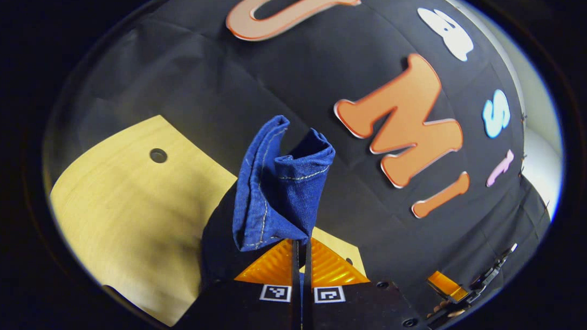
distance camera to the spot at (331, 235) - 80.5 centimetres
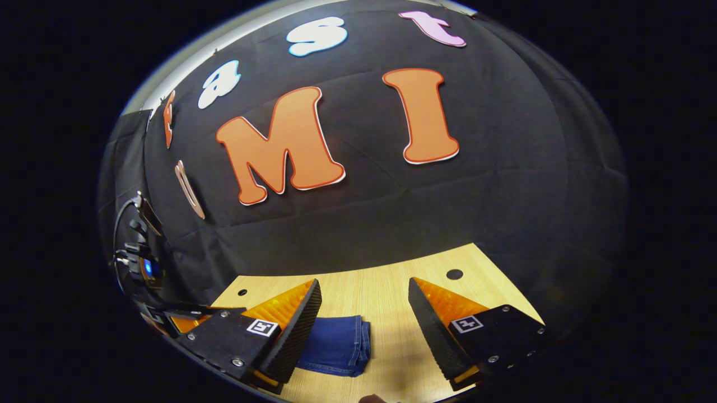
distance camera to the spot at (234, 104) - 34.9 centimetres
